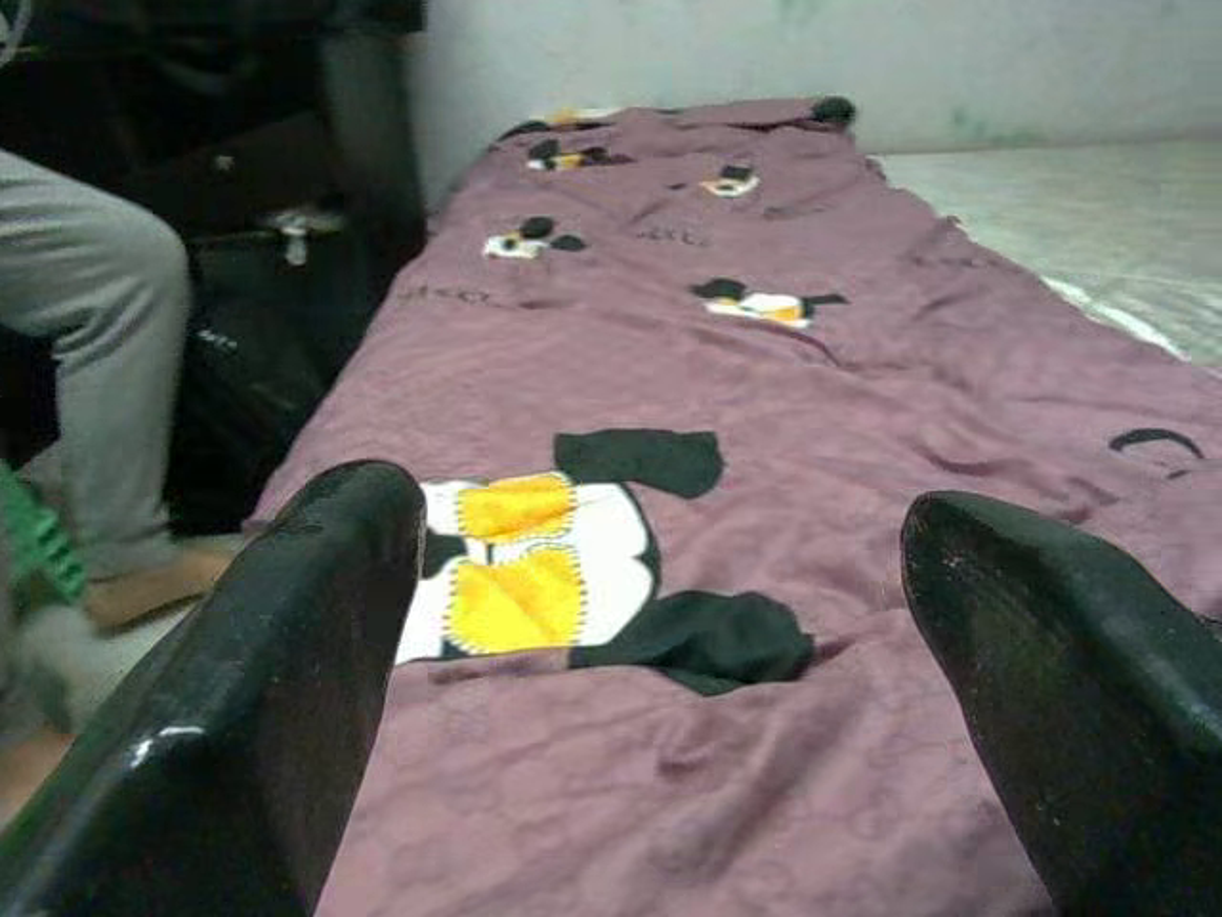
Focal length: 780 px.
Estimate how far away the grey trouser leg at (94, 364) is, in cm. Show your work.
Real span ≈ 45.6 cm
Opposite edges: (94, 190), (94, 577)
Apparent span = 577 - 190 = 387 px
Depth = focal length * real span / apparent span = 780 * 45.6 / 387 = 91.9 cm
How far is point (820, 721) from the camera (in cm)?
25.1
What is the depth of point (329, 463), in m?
0.510
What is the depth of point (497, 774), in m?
0.259
